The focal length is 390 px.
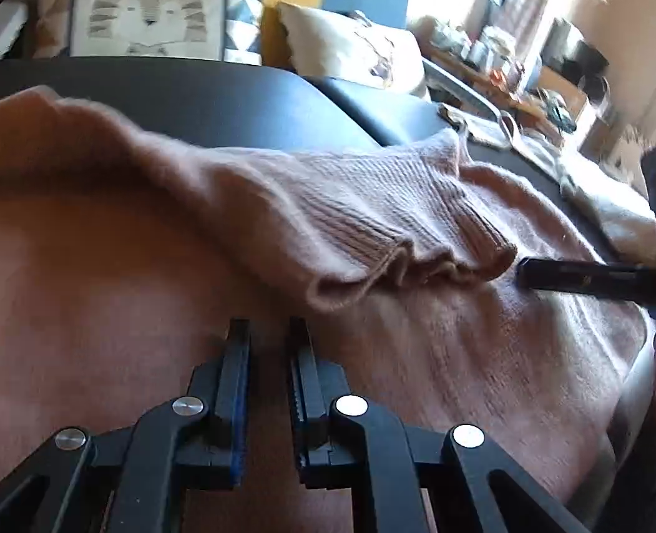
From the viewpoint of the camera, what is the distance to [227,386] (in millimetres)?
90

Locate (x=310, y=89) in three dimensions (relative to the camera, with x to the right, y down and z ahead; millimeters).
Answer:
(-15, -197, 399)

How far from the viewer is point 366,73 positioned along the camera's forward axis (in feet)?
2.827

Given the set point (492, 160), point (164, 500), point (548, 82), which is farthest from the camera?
point (548, 82)

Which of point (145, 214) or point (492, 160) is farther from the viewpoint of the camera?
point (492, 160)

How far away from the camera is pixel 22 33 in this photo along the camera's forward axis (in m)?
0.470

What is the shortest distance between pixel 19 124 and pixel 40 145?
0.048 ft

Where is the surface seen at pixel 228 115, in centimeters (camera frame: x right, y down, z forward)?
(-7.7, -12.1, 28.2)

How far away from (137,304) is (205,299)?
0.025m

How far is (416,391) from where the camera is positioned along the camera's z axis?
136mm

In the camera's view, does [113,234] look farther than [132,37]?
No

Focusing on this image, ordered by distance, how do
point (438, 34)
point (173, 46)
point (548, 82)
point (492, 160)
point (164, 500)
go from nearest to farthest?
1. point (164, 500)
2. point (492, 160)
3. point (173, 46)
4. point (438, 34)
5. point (548, 82)

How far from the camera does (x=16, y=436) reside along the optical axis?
3.06 inches

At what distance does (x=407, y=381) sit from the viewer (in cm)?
13.8

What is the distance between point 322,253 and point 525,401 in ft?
0.378

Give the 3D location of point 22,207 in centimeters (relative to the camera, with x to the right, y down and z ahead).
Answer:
(-12.7, -2.3, 12.3)

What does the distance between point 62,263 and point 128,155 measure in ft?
0.171

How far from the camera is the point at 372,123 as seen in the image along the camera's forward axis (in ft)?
1.276

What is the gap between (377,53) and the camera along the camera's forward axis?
2.889 ft

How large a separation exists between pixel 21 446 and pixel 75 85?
28.8 cm

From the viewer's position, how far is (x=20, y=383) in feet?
0.289

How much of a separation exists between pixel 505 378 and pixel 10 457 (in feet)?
0.619

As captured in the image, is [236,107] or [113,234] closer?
[113,234]
